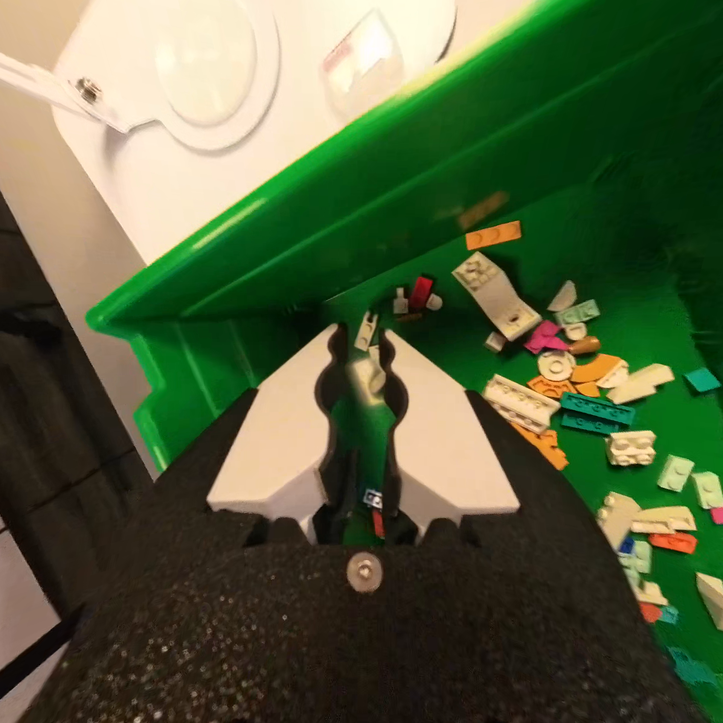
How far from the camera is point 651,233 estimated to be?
13.2cm

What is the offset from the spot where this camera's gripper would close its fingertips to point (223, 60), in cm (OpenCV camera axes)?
(-7.5, -14.8, 1.2)

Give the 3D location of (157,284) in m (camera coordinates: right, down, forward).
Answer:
(-0.060, -0.022, 0.089)

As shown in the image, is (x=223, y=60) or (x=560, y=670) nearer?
(x=560, y=670)

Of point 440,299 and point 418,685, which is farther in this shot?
point 440,299

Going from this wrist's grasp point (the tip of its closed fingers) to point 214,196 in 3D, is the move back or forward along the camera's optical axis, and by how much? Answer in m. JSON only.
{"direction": "forward", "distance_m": 0.032}

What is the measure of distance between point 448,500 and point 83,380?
5.836 feet

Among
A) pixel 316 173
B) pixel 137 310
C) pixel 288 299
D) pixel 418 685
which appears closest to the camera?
pixel 418 685

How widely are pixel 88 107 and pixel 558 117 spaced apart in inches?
9.26

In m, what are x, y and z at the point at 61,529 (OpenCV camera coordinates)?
(-1.571, 0.880, 1.590)

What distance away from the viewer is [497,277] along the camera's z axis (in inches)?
5.32

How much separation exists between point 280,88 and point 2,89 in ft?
0.728

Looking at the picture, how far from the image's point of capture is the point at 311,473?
0.228 ft

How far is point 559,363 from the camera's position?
150 millimetres

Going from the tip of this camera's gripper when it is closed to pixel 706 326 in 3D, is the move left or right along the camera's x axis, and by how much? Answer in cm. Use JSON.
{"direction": "right", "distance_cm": 14.4}

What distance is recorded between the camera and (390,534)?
18.8 centimetres

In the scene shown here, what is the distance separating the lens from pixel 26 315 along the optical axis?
131.1 cm

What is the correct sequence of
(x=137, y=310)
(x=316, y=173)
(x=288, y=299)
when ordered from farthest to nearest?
(x=288, y=299) > (x=137, y=310) > (x=316, y=173)

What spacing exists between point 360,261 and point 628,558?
0.662ft

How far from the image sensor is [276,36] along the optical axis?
156 mm

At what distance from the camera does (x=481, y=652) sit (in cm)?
4.2

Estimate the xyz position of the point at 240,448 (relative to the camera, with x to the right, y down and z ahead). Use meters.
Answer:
(-0.030, 0.022, 0.075)

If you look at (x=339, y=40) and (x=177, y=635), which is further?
(x=339, y=40)

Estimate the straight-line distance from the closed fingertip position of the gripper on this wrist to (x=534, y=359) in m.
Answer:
0.089

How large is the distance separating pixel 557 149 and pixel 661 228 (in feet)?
0.234

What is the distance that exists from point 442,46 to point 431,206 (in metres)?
0.097

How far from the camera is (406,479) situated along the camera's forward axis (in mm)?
69
